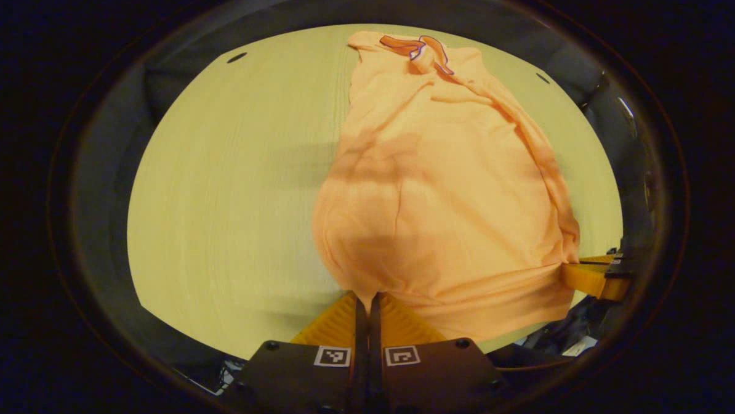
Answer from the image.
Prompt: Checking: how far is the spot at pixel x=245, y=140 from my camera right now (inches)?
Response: approximately 7.5 in

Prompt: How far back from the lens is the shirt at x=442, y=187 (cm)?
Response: approximately 17.3 cm

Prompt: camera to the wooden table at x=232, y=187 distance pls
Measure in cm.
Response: approximately 17.4 cm

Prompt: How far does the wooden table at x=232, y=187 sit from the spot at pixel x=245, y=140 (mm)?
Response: approximately 68 mm

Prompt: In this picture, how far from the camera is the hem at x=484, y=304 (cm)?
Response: approximately 14.9 cm

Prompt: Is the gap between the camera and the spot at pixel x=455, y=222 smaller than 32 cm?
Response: yes

